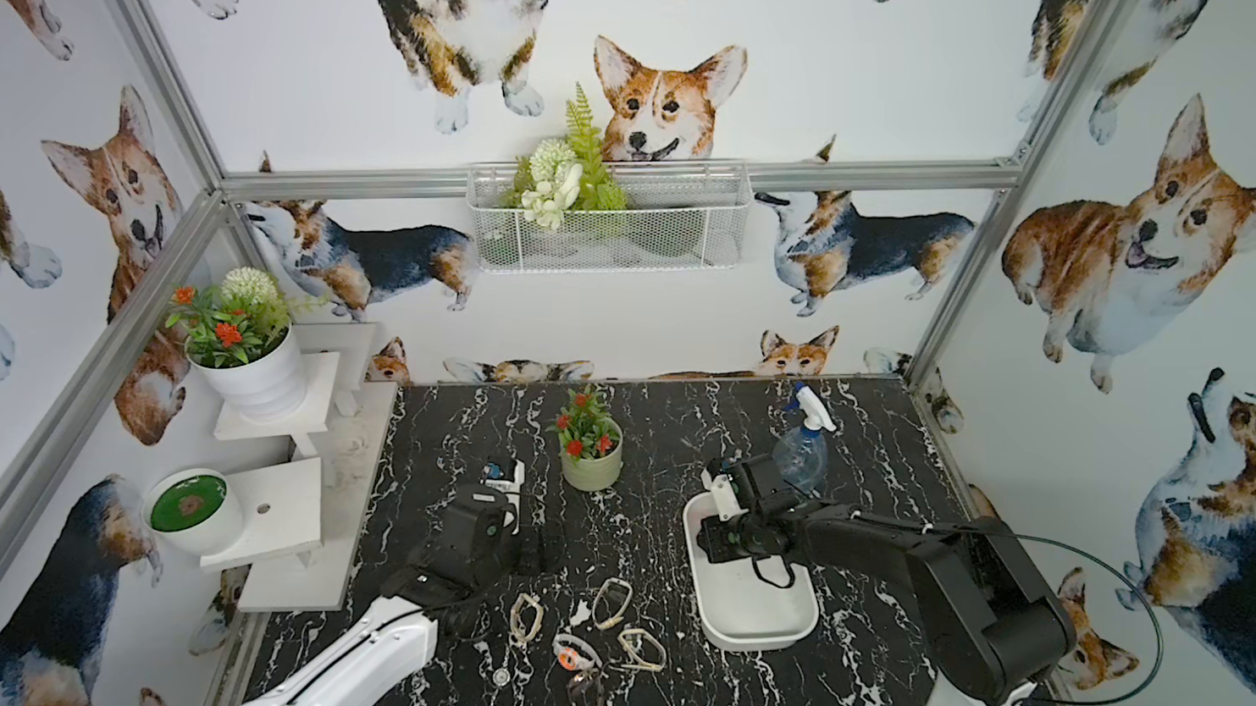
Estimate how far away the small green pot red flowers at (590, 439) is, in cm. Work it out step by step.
True size ≈ 10.3 cm
Endpoints: (558, 439), (622, 439)
Apparent size = 622 - 558 = 64 px
Focal length ≈ 630 px
Depth = focal length × true size / apparent size = 630 × 10.3 / 64 = 101.4 cm
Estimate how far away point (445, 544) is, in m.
0.65
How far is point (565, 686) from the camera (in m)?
0.85
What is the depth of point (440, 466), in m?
1.12
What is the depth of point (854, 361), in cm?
126.5
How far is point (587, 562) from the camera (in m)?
1.00
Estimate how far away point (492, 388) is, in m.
1.24
